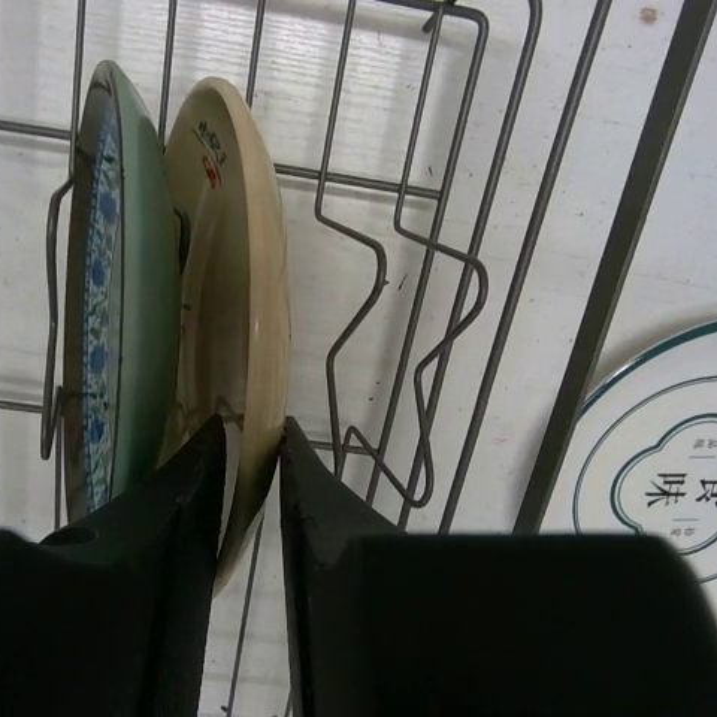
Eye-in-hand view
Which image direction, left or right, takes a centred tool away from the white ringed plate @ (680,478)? left
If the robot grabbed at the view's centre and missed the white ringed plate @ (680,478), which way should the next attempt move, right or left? right
